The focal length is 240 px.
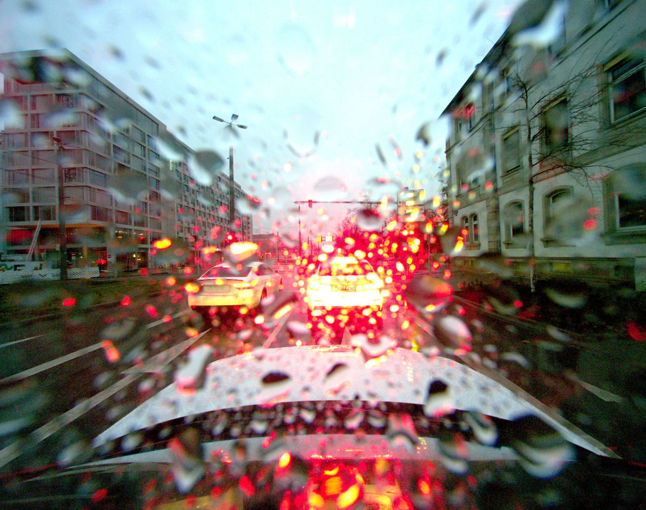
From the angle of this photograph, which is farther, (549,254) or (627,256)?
(549,254)

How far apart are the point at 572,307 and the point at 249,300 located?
7.29 meters

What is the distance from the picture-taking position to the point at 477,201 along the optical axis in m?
15.4

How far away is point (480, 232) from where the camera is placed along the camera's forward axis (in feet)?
50.3

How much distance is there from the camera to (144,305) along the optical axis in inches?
320

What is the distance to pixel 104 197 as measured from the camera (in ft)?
143

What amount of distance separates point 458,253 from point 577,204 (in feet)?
29.2

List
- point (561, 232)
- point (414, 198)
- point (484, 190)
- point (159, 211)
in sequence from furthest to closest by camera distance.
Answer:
point (159, 211), point (414, 198), point (484, 190), point (561, 232)

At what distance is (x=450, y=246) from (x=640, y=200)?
9.00 m

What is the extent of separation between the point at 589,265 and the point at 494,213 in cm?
555

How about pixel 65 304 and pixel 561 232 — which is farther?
pixel 561 232

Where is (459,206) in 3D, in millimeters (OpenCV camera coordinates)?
(9589, -3382, 17495)

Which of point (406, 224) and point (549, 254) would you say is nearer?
point (549, 254)

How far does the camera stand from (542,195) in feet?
35.9

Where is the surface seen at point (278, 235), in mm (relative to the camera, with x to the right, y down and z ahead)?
(-10042, -3567, 49335)

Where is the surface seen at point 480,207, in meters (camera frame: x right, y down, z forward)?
(9.62, -2.87, 15.24)

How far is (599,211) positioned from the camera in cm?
866

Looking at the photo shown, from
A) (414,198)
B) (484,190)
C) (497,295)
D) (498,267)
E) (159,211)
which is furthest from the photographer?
(159,211)

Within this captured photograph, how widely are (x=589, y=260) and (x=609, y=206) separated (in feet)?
6.39

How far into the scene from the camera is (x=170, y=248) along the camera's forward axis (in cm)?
5947

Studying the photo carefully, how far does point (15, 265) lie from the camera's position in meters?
26.2

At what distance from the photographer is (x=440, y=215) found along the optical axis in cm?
1624

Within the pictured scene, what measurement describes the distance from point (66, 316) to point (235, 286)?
190 inches
